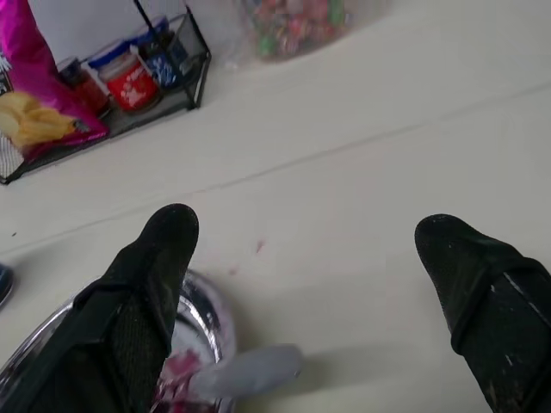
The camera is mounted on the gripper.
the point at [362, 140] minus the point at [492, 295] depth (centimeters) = 18.3
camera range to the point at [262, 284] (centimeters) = 18.5
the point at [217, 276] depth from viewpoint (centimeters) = 20.2
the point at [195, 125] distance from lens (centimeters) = 38.0
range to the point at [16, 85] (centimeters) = 39.4
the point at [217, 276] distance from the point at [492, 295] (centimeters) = 15.6
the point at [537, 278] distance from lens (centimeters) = 6.4
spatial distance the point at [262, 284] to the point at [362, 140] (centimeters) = 13.4
